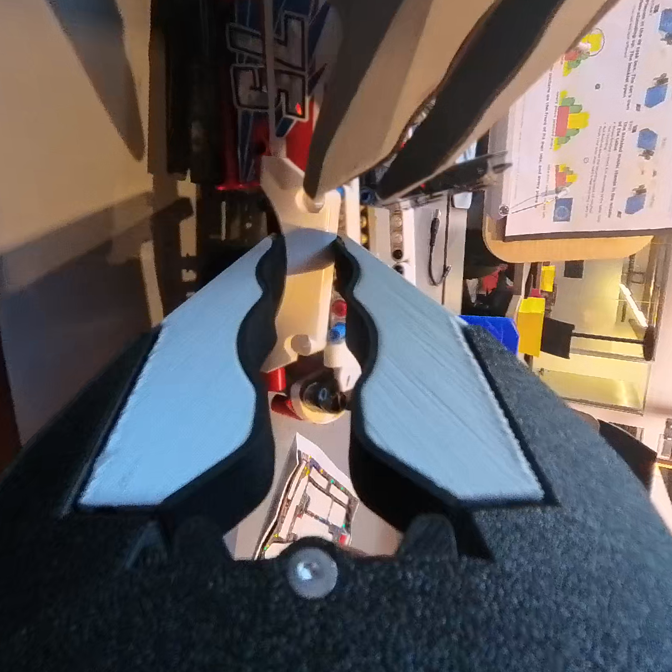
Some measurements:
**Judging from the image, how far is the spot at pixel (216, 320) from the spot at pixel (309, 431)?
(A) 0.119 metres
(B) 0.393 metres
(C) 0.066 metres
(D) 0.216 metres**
(D)

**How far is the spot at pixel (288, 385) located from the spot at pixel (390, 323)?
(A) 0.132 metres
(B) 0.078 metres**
(B)

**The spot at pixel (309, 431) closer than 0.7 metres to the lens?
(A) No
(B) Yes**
(B)

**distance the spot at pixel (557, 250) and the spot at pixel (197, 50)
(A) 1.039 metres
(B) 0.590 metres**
(B)

